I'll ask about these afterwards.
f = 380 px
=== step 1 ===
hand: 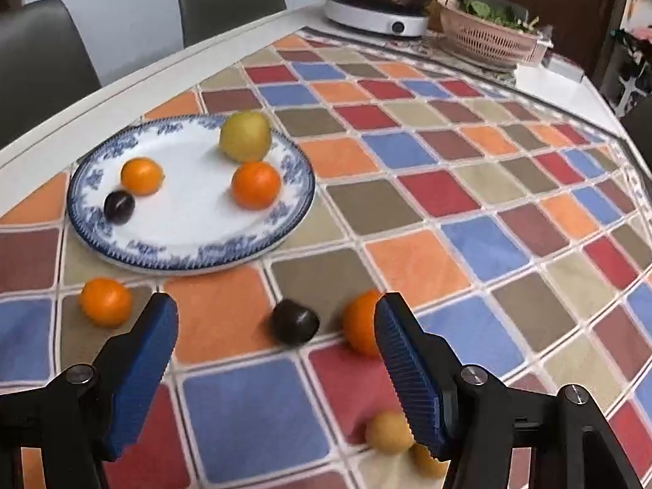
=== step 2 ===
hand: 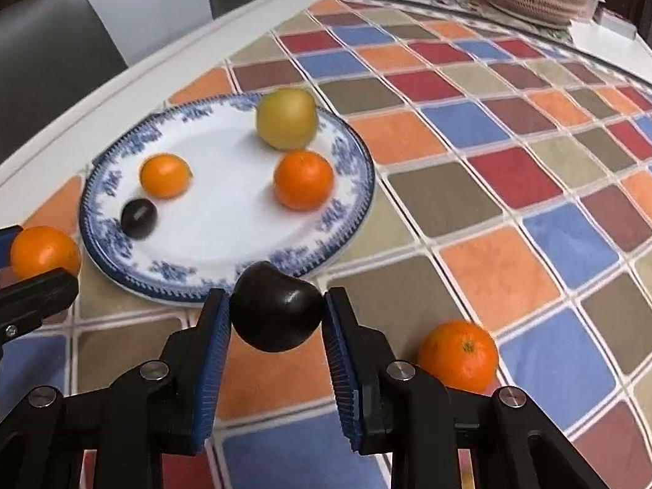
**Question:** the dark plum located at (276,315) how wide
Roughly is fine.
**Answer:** 3 cm

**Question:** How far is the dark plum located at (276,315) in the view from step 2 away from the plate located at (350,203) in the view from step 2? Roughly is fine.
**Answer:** 14 cm

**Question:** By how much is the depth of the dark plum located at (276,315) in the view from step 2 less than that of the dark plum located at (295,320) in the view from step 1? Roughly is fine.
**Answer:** 10 cm

